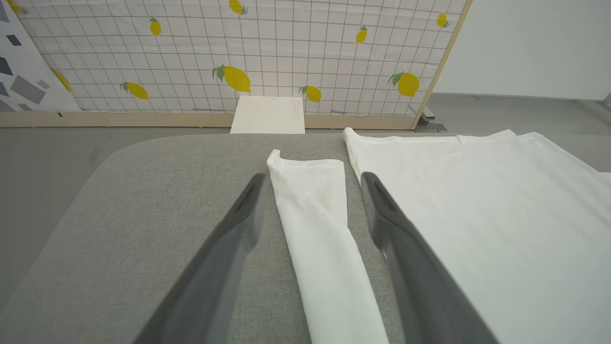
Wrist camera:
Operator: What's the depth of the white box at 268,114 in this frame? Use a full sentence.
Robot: The estimated depth of the white box at 268,114 from the camera is 76.6cm.
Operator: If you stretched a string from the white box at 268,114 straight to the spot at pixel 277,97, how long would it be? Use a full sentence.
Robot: The Euclidean distance from the white box at 268,114 to the spot at pixel 277,97 measures 10.4cm.
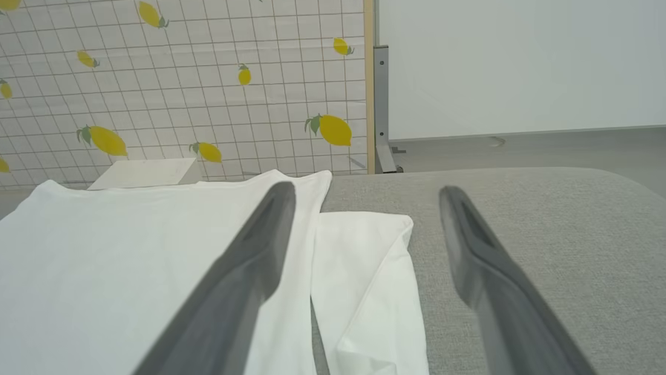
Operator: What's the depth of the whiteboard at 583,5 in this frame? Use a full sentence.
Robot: The estimated depth of the whiteboard at 583,5 from the camera is 89.8cm.
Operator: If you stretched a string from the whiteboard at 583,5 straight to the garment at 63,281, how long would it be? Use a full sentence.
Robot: The Euclidean distance from the whiteboard at 583,5 to the garment at 63,281 measures 121.0cm.
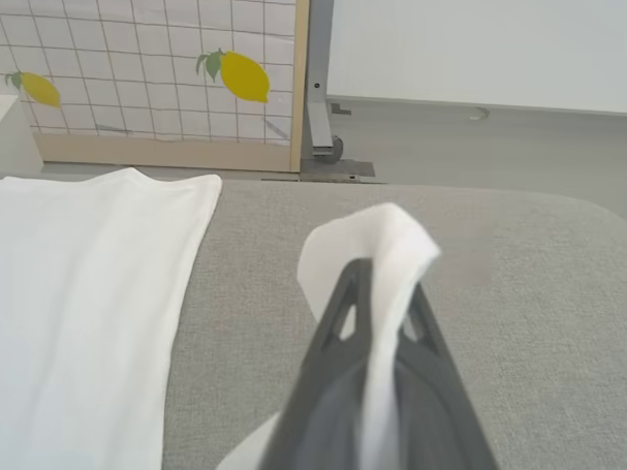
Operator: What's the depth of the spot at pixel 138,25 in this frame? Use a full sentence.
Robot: The estimated depth of the spot at pixel 138,25 from the camera is 80.1cm.
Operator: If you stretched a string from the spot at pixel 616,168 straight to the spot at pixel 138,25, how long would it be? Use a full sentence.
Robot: The Euclidean distance from the spot at pixel 616,168 to the spot at pixel 138,25 measures 101.2cm.
